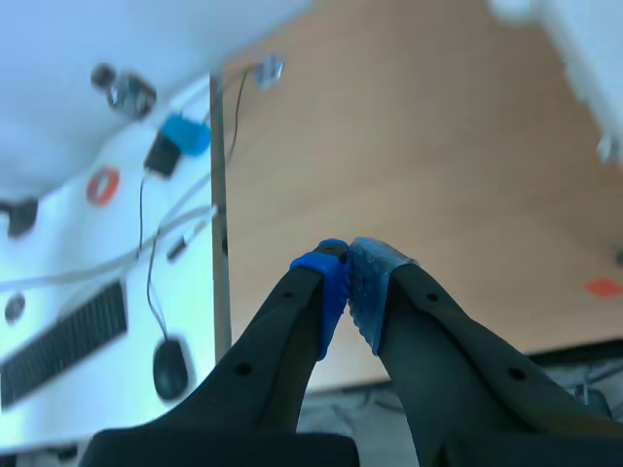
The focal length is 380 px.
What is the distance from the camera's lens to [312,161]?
629 millimetres

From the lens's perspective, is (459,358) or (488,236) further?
(488,236)

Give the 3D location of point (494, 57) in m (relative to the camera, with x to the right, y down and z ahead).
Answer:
(0.251, -0.256, 0.527)

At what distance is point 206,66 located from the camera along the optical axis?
0.849m

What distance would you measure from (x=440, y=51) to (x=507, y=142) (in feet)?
0.632

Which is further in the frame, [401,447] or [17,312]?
[401,447]

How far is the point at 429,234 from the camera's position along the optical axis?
499 mm

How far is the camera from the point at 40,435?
0.759 m

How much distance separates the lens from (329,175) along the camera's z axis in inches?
23.80

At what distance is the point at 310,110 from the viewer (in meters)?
0.669

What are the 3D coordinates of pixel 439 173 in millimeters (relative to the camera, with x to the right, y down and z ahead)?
(169, -92, 518)

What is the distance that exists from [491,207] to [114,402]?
697mm

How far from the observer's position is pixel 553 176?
0.449 m

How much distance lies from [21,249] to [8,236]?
123 mm

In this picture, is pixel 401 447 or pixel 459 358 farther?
pixel 401 447

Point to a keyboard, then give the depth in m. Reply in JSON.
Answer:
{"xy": [64, 345], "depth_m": 0.785}

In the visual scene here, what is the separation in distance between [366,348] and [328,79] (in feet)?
1.511

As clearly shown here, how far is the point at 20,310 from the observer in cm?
94.7
